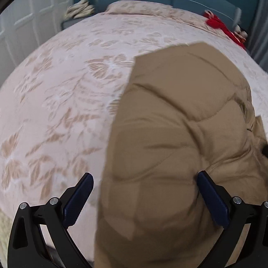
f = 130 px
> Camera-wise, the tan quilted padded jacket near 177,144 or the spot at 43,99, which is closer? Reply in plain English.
Checking the tan quilted padded jacket near 177,144 against the spot at 43,99, the one with less depth is the tan quilted padded jacket near 177,144.
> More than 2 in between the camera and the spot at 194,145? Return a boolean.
True
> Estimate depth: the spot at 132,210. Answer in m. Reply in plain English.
The estimated depth of the spot at 132,210 from the camera is 0.083 m.
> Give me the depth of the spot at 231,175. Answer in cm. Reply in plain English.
From the lens, the spot at 231,175 is about 9.3 cm away.
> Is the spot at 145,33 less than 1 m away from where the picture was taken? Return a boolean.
True
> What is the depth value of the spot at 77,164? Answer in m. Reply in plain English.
The camera sees the spot at 77,164 at a depth of 0.168 m.
